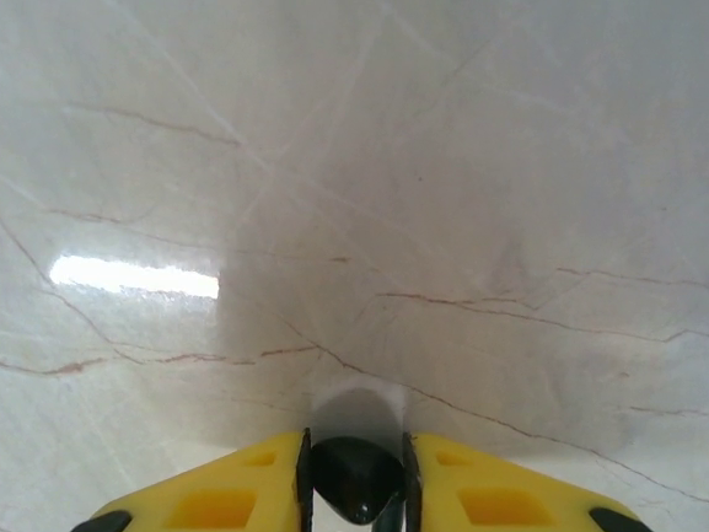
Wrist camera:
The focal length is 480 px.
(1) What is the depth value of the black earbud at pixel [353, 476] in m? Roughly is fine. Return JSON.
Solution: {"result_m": 0.09}
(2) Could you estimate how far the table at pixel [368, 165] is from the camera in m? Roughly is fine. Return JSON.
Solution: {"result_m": 0.07}
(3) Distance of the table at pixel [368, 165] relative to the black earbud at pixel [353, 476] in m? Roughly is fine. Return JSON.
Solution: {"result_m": 0.06}
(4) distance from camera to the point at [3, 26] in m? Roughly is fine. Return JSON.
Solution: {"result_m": 0.06}
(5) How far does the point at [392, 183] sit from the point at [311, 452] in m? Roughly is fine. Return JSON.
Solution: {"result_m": 0.05}
